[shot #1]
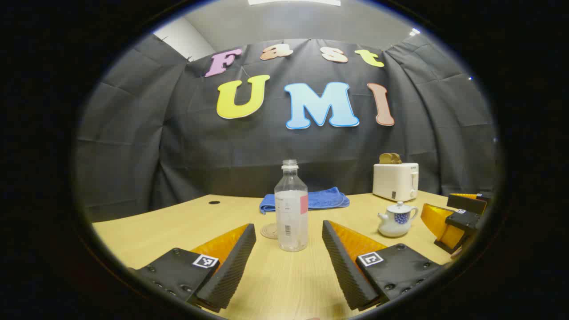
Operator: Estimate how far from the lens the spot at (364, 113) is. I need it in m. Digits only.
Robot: 0.677
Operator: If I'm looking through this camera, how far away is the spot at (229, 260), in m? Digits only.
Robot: 0.065
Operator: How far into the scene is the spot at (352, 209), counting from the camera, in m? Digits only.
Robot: 0.470
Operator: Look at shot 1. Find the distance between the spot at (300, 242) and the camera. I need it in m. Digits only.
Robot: 0.250
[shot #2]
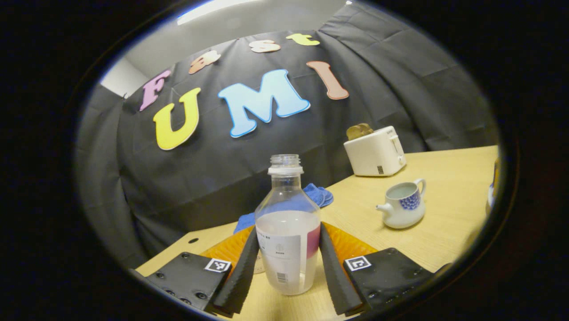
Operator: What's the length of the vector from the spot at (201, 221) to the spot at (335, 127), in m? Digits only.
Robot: 0.861
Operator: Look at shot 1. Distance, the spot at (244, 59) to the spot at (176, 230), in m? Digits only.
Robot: 1.251
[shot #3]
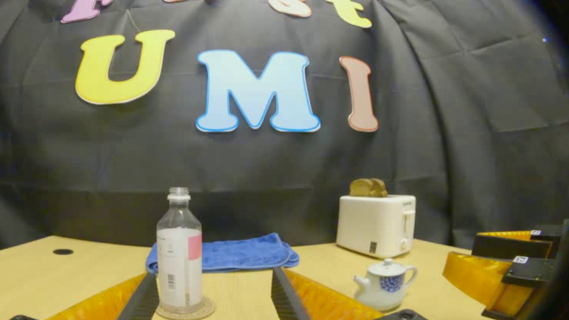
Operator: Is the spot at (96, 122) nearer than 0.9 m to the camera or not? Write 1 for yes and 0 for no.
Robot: 1
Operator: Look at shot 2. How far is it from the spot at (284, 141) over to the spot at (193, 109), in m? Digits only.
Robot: 0.525
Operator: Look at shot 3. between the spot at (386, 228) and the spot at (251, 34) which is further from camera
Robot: spot at (251, 34)
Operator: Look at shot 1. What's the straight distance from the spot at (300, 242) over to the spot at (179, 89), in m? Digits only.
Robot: 1.373
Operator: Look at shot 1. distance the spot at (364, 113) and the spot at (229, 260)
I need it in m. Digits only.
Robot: 0.876
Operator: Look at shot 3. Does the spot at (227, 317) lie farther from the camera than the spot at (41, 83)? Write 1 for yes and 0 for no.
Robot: 0
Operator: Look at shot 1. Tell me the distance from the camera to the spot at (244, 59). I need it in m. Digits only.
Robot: 0.791
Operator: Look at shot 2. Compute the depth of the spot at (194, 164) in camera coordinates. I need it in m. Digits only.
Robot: 0.573
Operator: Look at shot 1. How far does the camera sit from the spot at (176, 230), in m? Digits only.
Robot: 0.295
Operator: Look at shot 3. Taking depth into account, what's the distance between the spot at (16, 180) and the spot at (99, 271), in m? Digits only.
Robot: 0.535
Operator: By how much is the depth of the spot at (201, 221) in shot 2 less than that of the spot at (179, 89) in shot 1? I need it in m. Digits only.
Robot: 0.203
